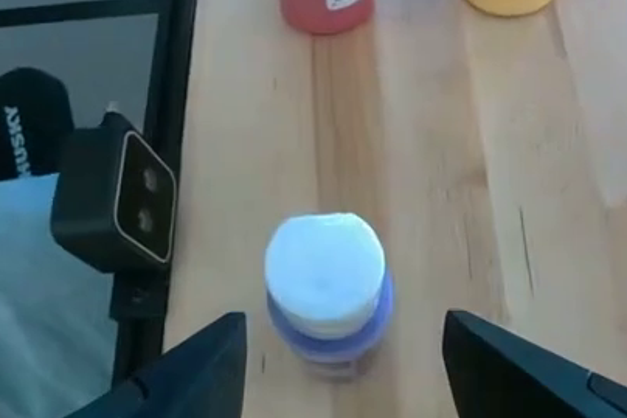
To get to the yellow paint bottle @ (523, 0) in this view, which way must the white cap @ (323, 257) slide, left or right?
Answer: Right
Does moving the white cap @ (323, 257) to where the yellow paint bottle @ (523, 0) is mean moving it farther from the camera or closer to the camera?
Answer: Farther
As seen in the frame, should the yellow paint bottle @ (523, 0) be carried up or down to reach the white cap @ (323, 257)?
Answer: Down
